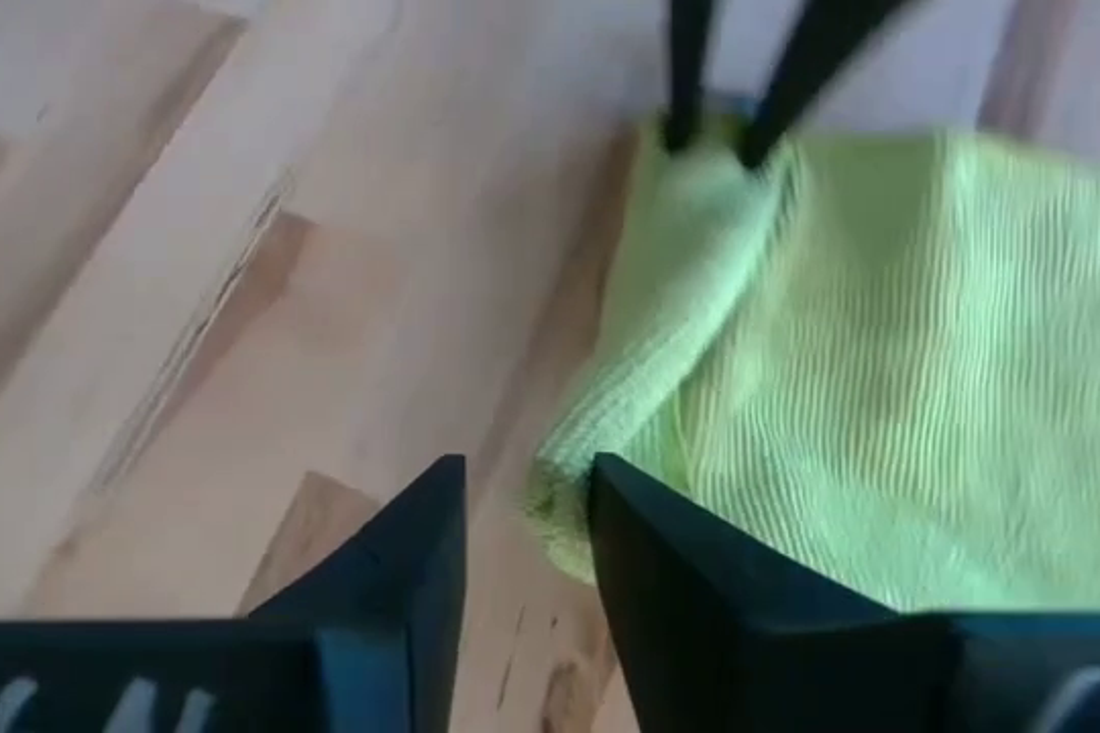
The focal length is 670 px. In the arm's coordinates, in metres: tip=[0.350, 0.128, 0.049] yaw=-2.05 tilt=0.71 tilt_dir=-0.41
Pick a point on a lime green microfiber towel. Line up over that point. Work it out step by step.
Lime green microfiber towel: pixel (848, 375)
Where the gripper would land: (523, 524)
Error right in the picture ≈ 0.084 m
Error up in the picture ≈ 0.036 m
Picture right, in the arm's axes = (cos(yaw), sin(yaw)) = (cos(-2.05), sin(-2.05)) = (-0.461, -0.887)
Picture up, in the arm's axes = (-sin(yaw), cos(yaw)) = (0.887, -0.461)
Move = error right * picture right + error up * picture up = 0.084 * (-0.461, -0.887) + 0.036 * (0.887, -0.461) = (-0.007, -0.091) m
Goal = tip + move = (0.350, 0.128) + (-0.007, -0.091) = (0.343, 0.037) m
Distance to move = sqrt((-0.007)^2 + (-0.091)^2) = 0.091 m
Lined up to begin with (within 0.02 m)? 0.091 >= 0.02, so no
